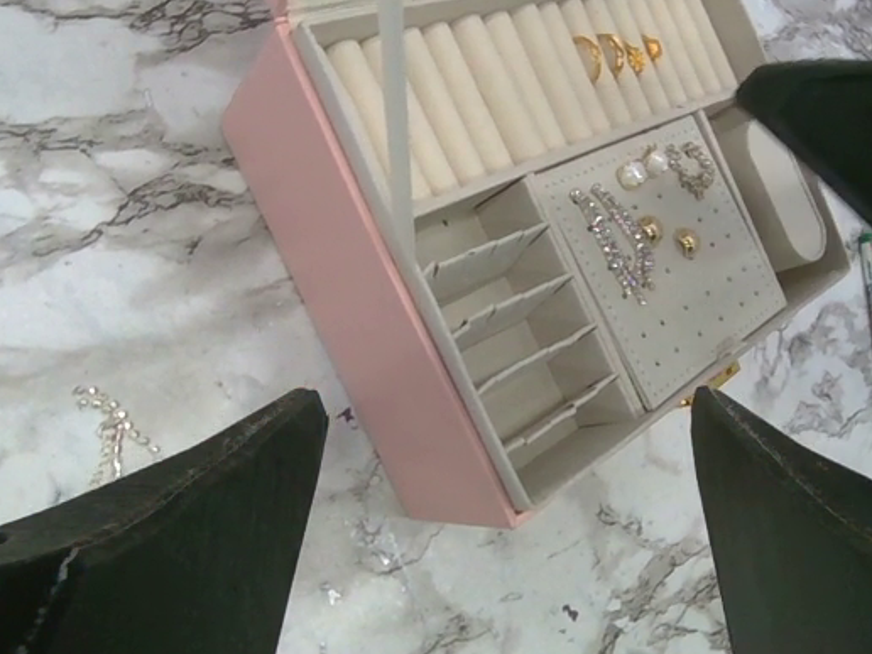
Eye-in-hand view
Is advancing the gripper 220 mm too little to take its fingertips up to the pink jewellery box at 551,228?
a. No
b. Yes
=> a. No
is the robot hand on the right or left of the pink jewellery box at 551,228 in this shot?
a. right
b. left
=> b. left
